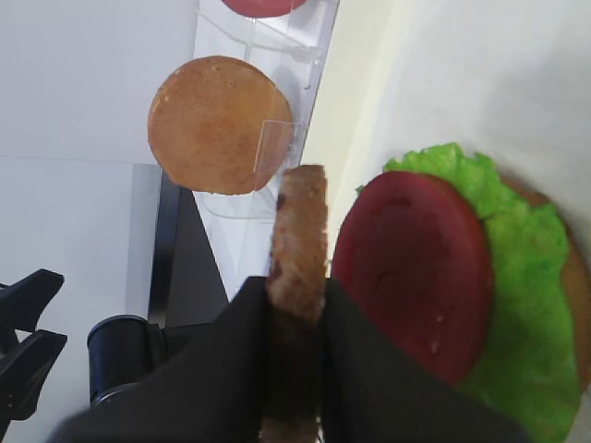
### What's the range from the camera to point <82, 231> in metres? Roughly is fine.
Its depth is about 1.15 m.

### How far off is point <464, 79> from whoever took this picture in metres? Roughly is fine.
0.17 m from the camera.

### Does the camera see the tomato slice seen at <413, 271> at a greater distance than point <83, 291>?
no

